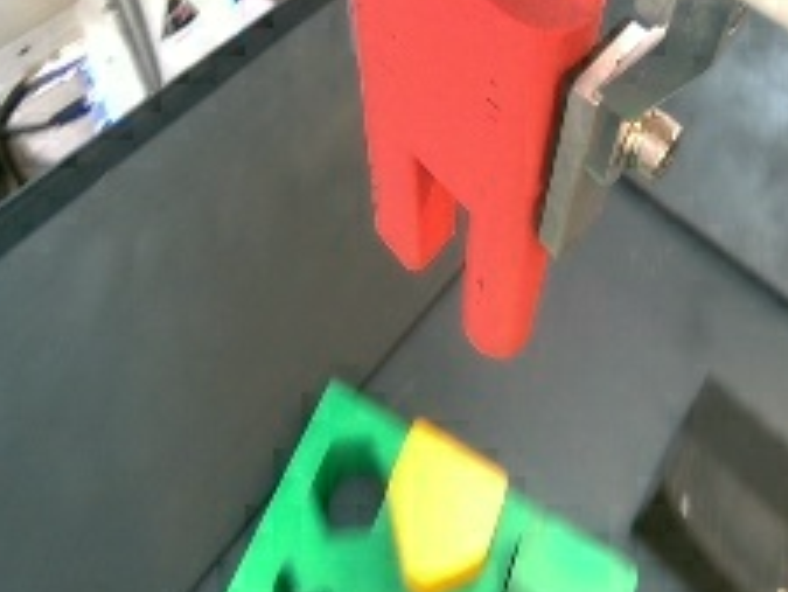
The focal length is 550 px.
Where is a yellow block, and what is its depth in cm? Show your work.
Position in the image: (446, 499)
Endpoints: (391, 500), (491, 533)
Span in pixels = sqrt((491 - 391)^2 + (533 - 500)^2) = 105 px
True span: about 5.8 cm
Distance = focal length * true span / span in pixels = 550 * 5.8 / 105 = 30.4 cm
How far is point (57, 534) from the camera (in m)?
0.335
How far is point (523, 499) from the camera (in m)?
0.415
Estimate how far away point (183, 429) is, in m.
0.376
